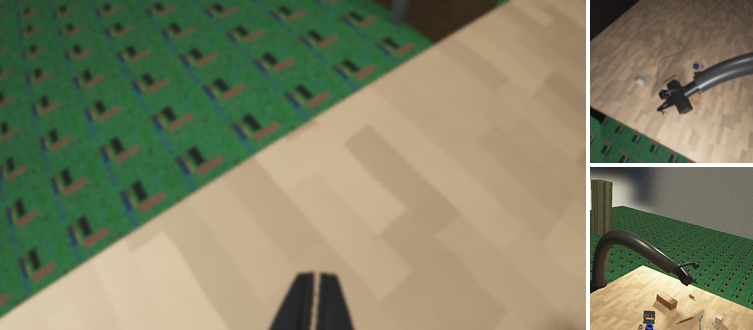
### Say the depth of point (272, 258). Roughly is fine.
189 mm

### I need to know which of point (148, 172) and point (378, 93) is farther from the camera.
point (148, 172)

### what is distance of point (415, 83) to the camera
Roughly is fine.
243 mm

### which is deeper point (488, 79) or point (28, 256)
point (28, 256)

